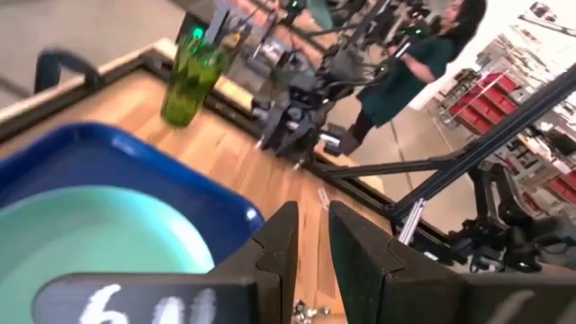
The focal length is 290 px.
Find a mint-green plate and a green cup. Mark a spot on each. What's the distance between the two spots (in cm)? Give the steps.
Mint-green plate: pixel (81, 229), depth: about 35.2 cm
Green cup: pixel (201, 61), depth: about 51.1 cm
Gap across the image: about 27.8 cm
Depth gap = 51.1 - 35.2 = 15.9 cm
Distance = sqrt(gap across the image^2 + depth gap^2) = sqrt(27.8^2 + 15.9^2) = 32.0 cm
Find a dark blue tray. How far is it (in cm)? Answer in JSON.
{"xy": [86, 154], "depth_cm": 43.5}
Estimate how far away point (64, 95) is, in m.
0.470
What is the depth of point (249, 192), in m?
0.580
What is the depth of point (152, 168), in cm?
48.7
